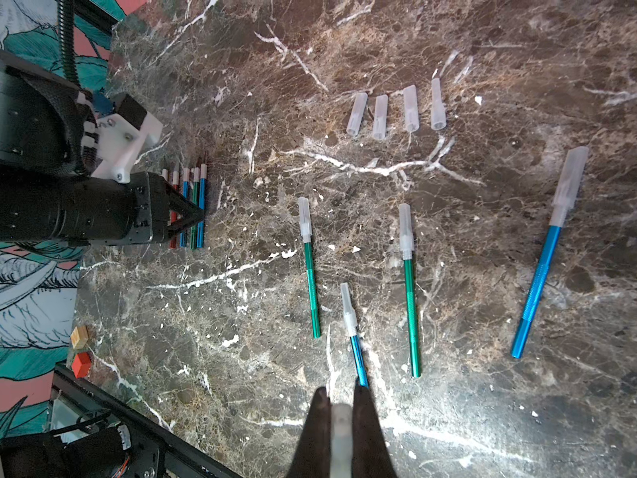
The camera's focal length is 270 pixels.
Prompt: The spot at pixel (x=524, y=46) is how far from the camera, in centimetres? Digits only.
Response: 21.1

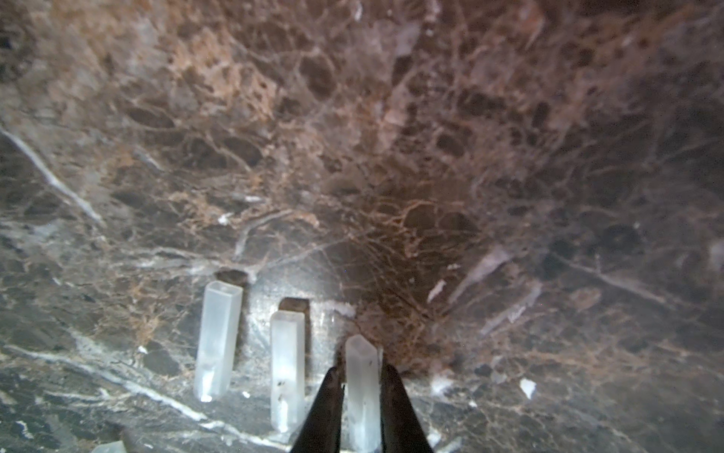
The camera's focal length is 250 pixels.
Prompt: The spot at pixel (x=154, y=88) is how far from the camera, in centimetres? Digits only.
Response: 7.4

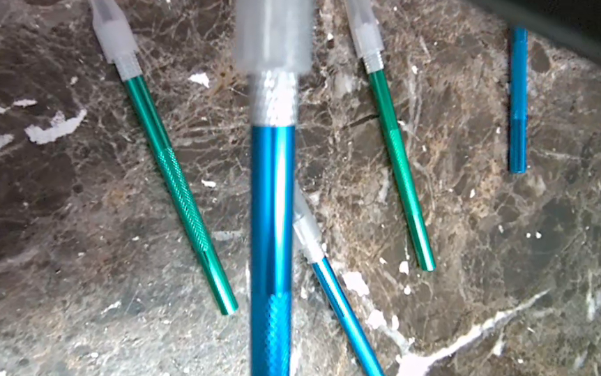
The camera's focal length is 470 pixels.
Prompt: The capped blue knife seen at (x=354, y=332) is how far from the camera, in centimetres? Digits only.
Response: 21.3

